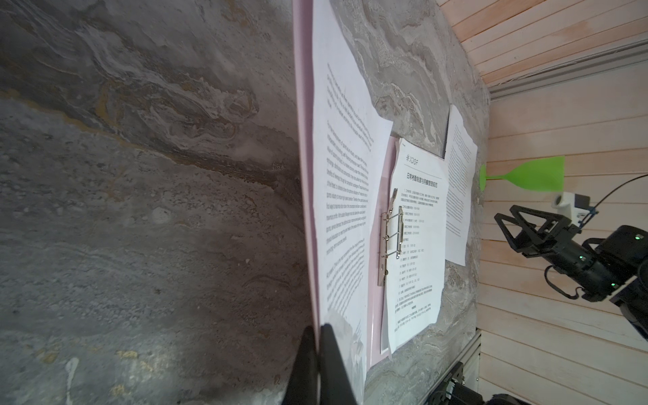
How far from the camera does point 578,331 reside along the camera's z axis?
60.8 centimetres

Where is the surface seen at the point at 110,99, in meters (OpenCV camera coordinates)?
(-0.119, -0.059, 0.131)

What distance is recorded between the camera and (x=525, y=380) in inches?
26.67

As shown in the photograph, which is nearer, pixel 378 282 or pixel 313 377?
pixel 313 377

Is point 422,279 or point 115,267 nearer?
point 115,267

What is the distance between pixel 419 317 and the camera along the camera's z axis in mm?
423

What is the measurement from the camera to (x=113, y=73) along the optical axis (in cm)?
13.1

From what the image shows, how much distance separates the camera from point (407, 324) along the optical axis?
1.279ft

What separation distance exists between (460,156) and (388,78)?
13.17 inches

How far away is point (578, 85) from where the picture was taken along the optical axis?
2.024ft

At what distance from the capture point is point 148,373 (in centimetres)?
14.8

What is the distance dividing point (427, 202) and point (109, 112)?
1.443ft

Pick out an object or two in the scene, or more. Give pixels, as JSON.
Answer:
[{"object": "files", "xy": [343, 176]}]

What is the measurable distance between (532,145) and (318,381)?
0.913 meters

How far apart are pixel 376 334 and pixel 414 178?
23.6cm

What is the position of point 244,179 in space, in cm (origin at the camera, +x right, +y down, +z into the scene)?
(-5.9, -2.3, 18.6)

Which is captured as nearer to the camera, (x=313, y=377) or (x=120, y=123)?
(x=313, y=377)

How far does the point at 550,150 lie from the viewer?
0.655 meters
